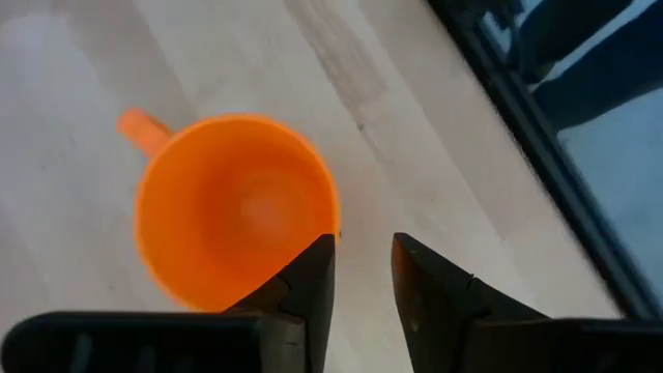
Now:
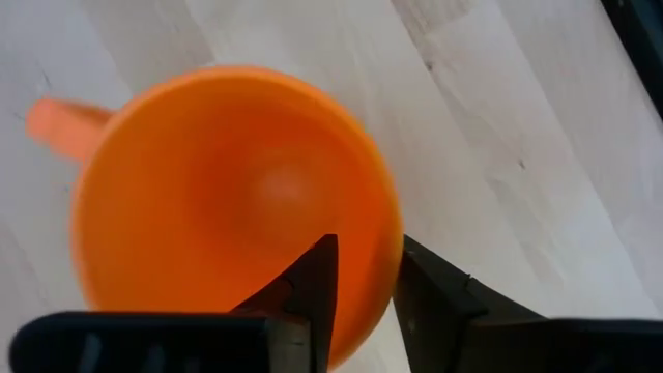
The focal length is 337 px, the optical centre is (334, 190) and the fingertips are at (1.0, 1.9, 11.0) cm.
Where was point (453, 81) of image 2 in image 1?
[378, 138]
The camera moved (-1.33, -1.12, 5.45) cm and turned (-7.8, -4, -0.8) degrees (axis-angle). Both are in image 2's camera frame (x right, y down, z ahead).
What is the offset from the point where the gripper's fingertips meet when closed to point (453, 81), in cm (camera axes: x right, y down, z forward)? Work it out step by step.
Match in image 1: (378, 138)
Lens distortion: small
With the camera's turn undone = (378, 138) rotated by (7.8, 4, 0.8) degrees = (405, 90)
Disparity in x = 405 - 453 = -48 px
Pixels from centre = 405 - 334 = 71 px
Depth = (focal length * move right - pixels from centre * move ahead) / disparity = (337 * (-1.33) - 71 * 5.45) / (-48) = (-448.21 - 386.95) / (-48) = -835.16 / (-48) = 17.4 cm
Right of the camera = (x - centre x) * depth / focal length = (453 - 334) * 17.4 / 337 = 6.1 cm
Down from the camera = (y - centre y) * depth / focal length = (81 - 190) * 17.4 / 337 = -5.6 cm
Offset = (right, down, depth) - fingertips = (6.1, -5.6, 17.4) - (1.0, 1.9, 11.0) = (5.1, -7.5, 6.4) cm
If I closed now, would that point be between the fingertips? no
